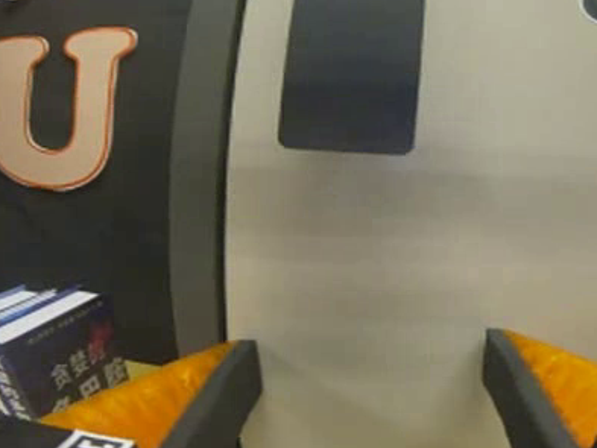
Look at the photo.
How far back from the lens is the spot at pixel <99, 91>?
a: 73.8 centimeters
b: 44.4 centimeters
a
Find out if the spot at pixel <142, 249> is farther than 200 centimeters from the camera
a: No
b: Yes
a
How far into the scene is the spot at pixel <23, 187>, counting from the camera?
a: 46.5 centimeters
b: 79.8 centimeters
b
Compute the depth of the spot at pixel <181, 9> in camera coordinates.
a: 32.9 centimeters
b: 71.0 centimeters
b
Distance of the spot at pixel <99, 91> relative to the spot at pixel <181, 9>?
a: 20.0 centimeters
b: 43.5 centimeters
a
How far is the spot at pixel <152, 67> from where the picture was taken?
a: 72.0 centimeters
b: 110.6 centimeters
a
Looking at this photo, what's the depth of the spot at pixel <73, 192>?
a: 77.4 centimeters
b: 120.9 centimeters
a
distance from camera to the spot at pixel <154, 347>?
a: 40.8 centimeters
b: 80.5 centimeters
c: 20.7 centimeters
b
